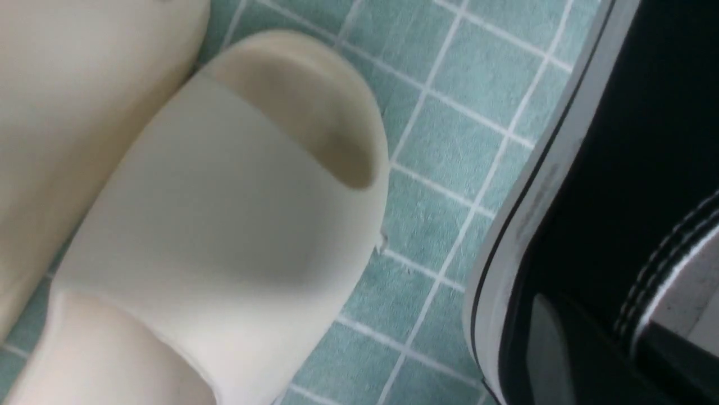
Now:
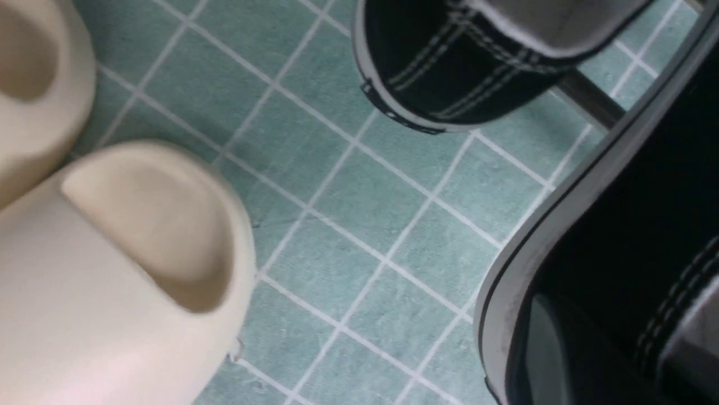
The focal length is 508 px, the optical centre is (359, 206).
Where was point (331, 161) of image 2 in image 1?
[442, 37]
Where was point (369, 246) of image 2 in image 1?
[490, 120]
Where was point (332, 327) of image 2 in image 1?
[468, 208]
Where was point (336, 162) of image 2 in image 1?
[447, 38]
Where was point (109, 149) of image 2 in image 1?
[237, 45]
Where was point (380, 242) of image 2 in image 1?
[501, 116]
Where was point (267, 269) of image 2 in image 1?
[396, 156]
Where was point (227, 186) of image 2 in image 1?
[353, 68]
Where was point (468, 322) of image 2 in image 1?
hidden
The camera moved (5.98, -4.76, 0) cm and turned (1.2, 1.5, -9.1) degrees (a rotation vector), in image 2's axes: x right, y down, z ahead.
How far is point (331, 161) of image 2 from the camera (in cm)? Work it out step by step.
Same point in image 1: (442, 37)
Lens distortion: small
With the camera's turn undone = (442, 37) rotated by (-1.2, -1.5, 9.1) degrees = (452, 63)
Parallax in x = 452 − 331 = 121 px
Pixels from centre = 452 − 359 = 93 px
Depth = (focal length × move right − pixels from centre × move ahead) / parallax = (508 × 5.98 − 93 × 0) / 121 = (3037.84 − 0) / 121 = 3037.84 / 121 = 25.1 cm
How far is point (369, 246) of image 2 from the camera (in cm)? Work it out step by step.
Same point in image 1: (490, 120)
Lens distortion: small
With the camera's turn undone = (490, 120) rotated by (-1.2, -1.5, 9.1) degrees = (487, 152)
Parallax in x = 487 − 369 = 118 px
Pixels from centre = 487 − 359 = 128 px
Depth = (focal length × move right − pixels from centre × move ahead) / parallax = (508 × 5.98 − 128 × 0) / 118 = (3037.84 − 0) / 118 = 3037.84 / 118 = 25.7 cm
